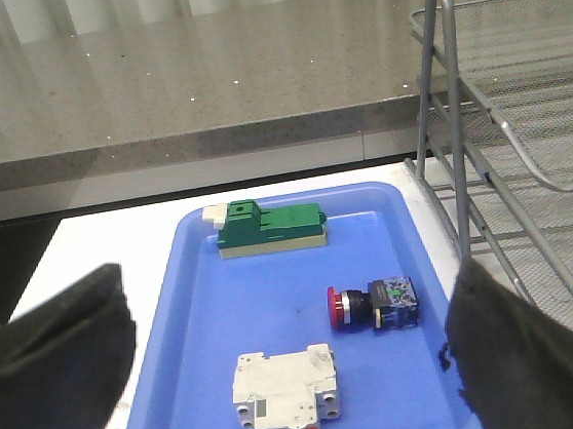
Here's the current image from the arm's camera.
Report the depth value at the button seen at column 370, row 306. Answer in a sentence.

The distance between the lens and the button seen at column 370, row 306 is 44.3 centimetres.

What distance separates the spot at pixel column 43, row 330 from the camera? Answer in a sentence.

In this image, the depth of the spot at pixel column 43, row 330 is roughly 7.8 centimetres.

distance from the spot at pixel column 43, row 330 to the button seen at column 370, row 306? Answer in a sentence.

The direct distance between the spot at pixel column 43, row 330 and the button seen at column 370, row 306 works out to 38.6 centimetres.

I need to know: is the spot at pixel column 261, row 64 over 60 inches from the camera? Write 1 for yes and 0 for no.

0

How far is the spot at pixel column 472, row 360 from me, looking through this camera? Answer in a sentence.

The spot at pixel column 472, row 360 appears at a camera distance of 9.9 centimetres.

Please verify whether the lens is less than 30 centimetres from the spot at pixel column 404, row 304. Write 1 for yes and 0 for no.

0

